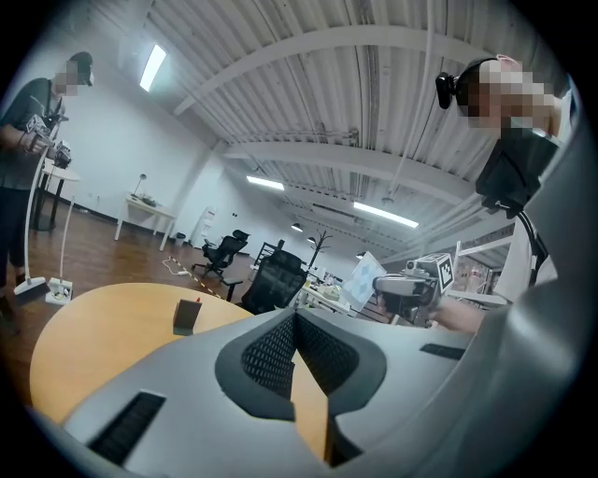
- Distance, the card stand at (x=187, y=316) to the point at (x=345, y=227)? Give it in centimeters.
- 512.2 cm
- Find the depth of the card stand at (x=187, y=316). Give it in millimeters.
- 416 mm
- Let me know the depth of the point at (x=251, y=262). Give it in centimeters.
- 505.0 cm
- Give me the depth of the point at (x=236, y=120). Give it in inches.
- 90.0 in
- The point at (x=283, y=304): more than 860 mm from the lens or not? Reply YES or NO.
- YES
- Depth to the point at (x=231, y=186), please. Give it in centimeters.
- 424.8 cm
